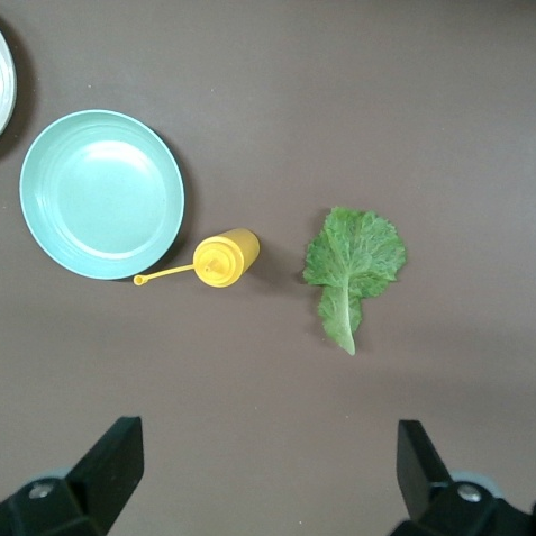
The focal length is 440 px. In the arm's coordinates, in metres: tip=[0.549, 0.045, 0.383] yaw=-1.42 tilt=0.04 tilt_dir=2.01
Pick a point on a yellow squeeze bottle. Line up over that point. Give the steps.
Yellow squeeze bottle: pixel (227, 259)
Spot straight below the gripper: (303, 280)
Offset right in the picture ~ -0.064 m
Offset up in the picture ~ 0.042 m
Picture right, in the arm's axes = (cos(yaw), sin(yaw)) = (cos(-1.42), sin(-1.42)) = (0.150, -0.989)
Picture up, in the arm's axes = (-sin(yaw), cos(yaw)) = (0.989, 0.150)
Move = offset right * picture right + offset up * picture up = -0.064 * (0.150, -0.989) + 0.042 * (0.989, 0.150) = (0.032, 0.070) m
Goal = tip + move = (0.549, 0.045) + (0.032, 0.070) = (0.581, 0.115) m
Distance to move = sqrt(0.032**2 + 0.070**2) = 0.077 m
Lined up before moving (within 0.02 m)? 0.077 >= 0.02, so no
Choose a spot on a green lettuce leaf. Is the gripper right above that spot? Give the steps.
Green lettuce leaf: pixel (353, 265)
Spot straight below the gripper: (303, 280)
Offset right in the picture ~ 0.060 m
Offset up in the picture ~ 0.020 m
Picture right, in the arm's axes = (cos(yaw), sin(yaw)) = (cos(-1.42), sin(-1.42)) = (0.150, -0.989)
Picture up, in the arm's axes = (-sin(yaw), cos(yaw)) = (0.989, 0.150)
Move = offset right * picture right + offset up * picture up = 0.060 * (0.150, -0.989) + 0.020 * (0.989, 0.150) = (0.029, -0.056) m
Goal = tip + move = (0.549, 0.045) + (0.029, -0.056) = (0.578, -0.011) m
Distance to move = sqrt(0.029**2 + (-0.056)**2) = 0.063 m
Lined up (within 0.02 m)? 0.063 >= 0.02, so no
